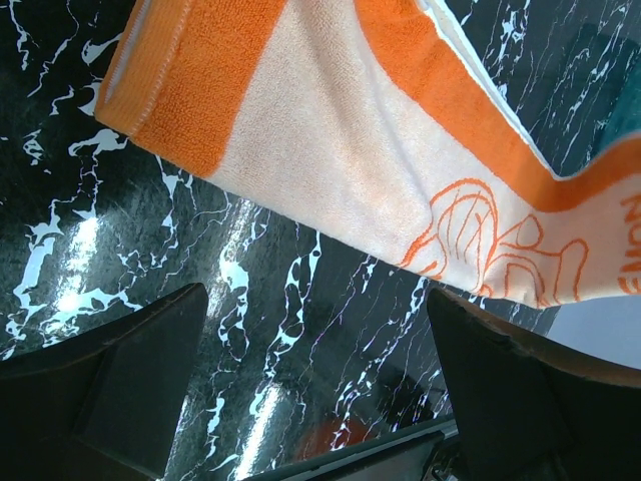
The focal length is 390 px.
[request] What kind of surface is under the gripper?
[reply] Black marble-look surface with white veins
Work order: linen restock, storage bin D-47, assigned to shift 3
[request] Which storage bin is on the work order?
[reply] D-47
[request] how far away is the towel at (331, 160) from the camera in this shot
(Unit: centimetres) No need to be exact. Digits only.
[reply] 23
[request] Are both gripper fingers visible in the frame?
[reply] Yes, both are
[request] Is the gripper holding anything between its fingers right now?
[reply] No, nothing between them
